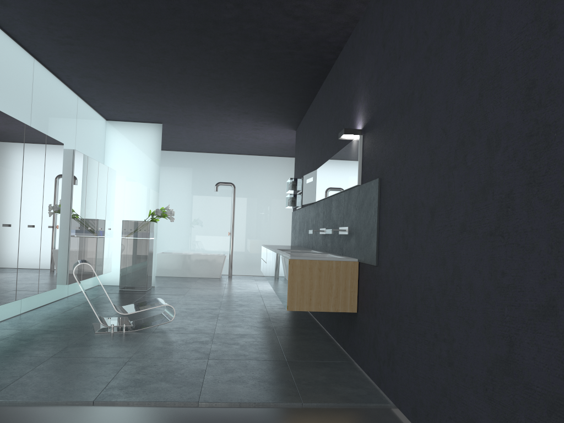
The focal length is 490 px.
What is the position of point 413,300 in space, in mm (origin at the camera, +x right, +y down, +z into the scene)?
(948, 565, 3524)

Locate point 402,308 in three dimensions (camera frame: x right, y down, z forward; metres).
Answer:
(0.92, 0.66, 3.74)

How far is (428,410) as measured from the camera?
3.18 metres

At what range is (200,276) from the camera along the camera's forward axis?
45.7ft

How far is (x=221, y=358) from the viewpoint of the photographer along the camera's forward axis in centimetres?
507

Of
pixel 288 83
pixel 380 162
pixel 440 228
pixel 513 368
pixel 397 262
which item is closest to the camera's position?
pixel 513 368

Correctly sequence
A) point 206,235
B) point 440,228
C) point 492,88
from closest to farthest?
point 492,88 < point 440,228 < point 206,235

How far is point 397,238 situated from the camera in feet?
12.9

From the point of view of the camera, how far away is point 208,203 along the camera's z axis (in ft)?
49.7

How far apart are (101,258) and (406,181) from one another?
25.1ft

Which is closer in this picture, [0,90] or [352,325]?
[352,325]

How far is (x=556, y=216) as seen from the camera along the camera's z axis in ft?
6.49

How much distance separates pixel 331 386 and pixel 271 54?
453 cm

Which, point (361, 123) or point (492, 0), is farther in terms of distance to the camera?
point (361, 123)

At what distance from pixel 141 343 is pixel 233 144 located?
28.7 ft

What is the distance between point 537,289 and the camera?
208 cm

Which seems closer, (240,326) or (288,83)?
(240,326)

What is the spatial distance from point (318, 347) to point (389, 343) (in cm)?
185

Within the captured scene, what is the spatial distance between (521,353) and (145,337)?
4697mm

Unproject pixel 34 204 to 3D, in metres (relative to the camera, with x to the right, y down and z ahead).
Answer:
(-3.29, -0.24, 6.50)

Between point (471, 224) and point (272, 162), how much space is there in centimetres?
1289

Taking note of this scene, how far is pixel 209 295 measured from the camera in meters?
10.1

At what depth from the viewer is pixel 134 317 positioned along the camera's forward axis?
23.7 feet
